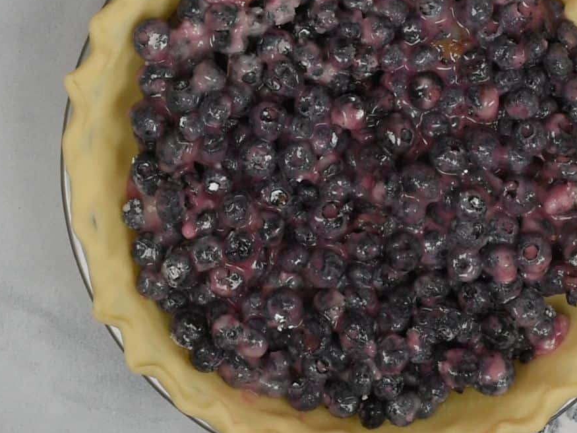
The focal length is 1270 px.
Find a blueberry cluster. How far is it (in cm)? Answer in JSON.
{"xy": [368, 166], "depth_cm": 49.5}
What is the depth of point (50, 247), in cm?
57.1
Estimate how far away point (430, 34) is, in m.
0.497
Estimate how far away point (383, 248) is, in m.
0.500
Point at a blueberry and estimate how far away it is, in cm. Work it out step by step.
Position in the image: (533, 255)
Edge pixels: (533, 233), (533, 281)
Span in pixels = 281 - 233 = 48 px
True span ≈ 1.8 cm
Distance = focal length × true span / span in pixels = 1270 × 1.8 / 48 = 47.6 cm
